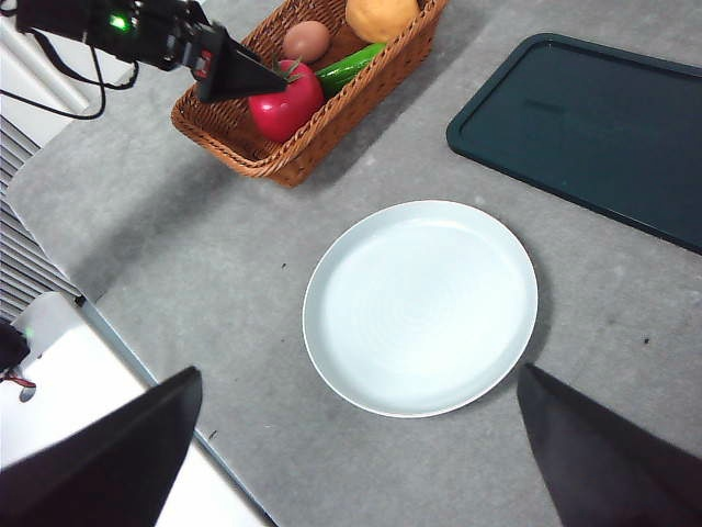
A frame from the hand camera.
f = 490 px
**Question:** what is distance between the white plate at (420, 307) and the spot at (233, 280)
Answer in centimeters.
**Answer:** That's roughly 19.3 cm.

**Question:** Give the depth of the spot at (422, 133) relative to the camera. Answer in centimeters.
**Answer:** It's roughly 49.6 cm from the lens.

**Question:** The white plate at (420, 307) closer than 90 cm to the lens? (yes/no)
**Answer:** Yes.

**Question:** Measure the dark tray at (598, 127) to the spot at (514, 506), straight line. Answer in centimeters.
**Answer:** I get 31.1 cm.

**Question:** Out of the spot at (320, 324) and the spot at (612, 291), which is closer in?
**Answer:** Going with the spot at (612, 291).

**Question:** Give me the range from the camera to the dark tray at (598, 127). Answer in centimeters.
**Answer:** About 42.6 cm.

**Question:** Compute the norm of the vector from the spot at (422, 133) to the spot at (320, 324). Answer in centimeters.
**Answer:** About 22.1 cm, straight-line.

